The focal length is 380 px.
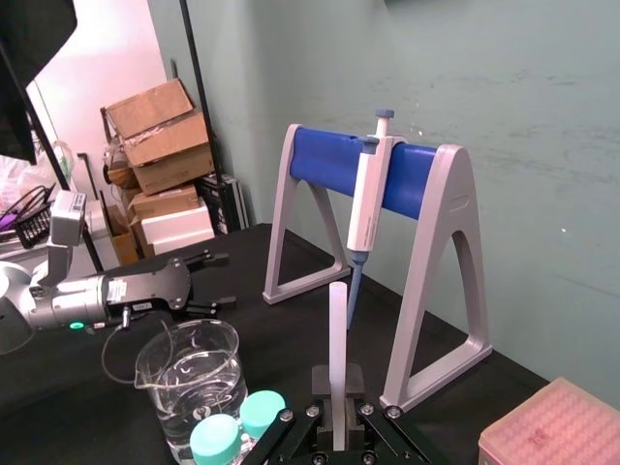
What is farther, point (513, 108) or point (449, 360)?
point (513, 108)

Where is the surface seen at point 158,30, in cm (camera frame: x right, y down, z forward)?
(-91.6, -122.8, 222.9)

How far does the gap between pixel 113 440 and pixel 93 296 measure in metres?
0.158

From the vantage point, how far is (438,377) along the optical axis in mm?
429

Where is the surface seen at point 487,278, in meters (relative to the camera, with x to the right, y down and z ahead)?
(0.361, 0.083, 0.788)

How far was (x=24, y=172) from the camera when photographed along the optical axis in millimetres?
1278

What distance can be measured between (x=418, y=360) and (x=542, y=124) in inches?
16.96

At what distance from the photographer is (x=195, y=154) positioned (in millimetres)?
1811

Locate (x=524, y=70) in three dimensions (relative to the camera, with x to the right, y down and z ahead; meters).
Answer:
(0.337, -0.270, 0.605)

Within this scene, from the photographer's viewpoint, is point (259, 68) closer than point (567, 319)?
No

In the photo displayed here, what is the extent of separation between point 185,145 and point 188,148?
0.034 metres

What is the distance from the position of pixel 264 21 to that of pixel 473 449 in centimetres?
127.5

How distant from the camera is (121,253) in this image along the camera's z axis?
7.078ft

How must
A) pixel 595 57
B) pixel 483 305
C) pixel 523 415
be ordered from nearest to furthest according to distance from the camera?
pixel 523 415 < pixel 483 305 < pixel 595 57

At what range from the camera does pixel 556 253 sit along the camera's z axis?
650 millimetres

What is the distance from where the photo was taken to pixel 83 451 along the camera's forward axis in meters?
0.400

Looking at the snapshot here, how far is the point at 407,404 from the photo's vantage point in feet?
1.320

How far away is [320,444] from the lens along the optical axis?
14.0cm

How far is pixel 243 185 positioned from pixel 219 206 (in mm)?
151

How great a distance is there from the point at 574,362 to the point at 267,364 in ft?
1.860

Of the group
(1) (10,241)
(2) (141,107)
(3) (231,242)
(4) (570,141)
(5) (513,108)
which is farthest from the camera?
(2) (141,107)

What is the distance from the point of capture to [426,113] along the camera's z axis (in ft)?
2.591

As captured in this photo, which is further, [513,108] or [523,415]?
[513,108]
